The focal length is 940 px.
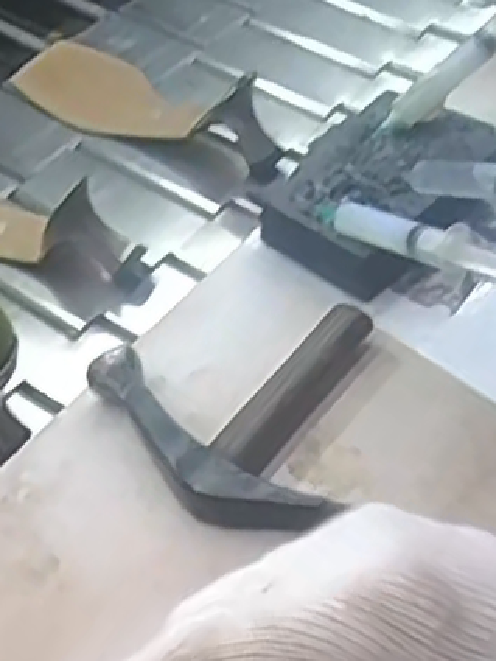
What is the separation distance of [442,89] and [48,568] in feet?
1.103

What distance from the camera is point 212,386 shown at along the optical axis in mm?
475

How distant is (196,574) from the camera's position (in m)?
0.398

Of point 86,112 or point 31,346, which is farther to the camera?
point 86,112

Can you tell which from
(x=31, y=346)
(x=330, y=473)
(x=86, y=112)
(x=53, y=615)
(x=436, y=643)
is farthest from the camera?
(x=86, y=112)

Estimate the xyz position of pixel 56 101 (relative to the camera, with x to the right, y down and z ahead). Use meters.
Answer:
(-0.136, -0.163, 0.731)

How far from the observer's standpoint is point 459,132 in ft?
1.786

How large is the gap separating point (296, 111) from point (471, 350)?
0.309 m

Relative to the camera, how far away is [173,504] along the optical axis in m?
0.426

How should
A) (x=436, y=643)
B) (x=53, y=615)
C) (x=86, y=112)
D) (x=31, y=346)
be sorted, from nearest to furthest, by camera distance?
1. (x=436, y=643)
2. (x=53, y=615)
3. (x=31, y=346)
4. (x=86, y=112)

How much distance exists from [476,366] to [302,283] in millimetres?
110

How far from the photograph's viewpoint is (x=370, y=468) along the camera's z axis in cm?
43.6

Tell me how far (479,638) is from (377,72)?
24.11 inches

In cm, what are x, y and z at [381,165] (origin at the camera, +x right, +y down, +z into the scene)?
(7.5, -9.0, 53.1)

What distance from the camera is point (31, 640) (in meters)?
0.388

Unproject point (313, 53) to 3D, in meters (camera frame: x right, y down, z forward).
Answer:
(0.054, -0.214, 0.768)

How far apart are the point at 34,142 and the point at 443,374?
0.374 m

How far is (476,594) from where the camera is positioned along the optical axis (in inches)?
7.95

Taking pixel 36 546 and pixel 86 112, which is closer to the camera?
pixel 36 546

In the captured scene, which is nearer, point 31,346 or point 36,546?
point 36,546

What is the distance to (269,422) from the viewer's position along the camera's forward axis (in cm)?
43.7

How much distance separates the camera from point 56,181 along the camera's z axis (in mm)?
683

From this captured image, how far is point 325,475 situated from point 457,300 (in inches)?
5.10
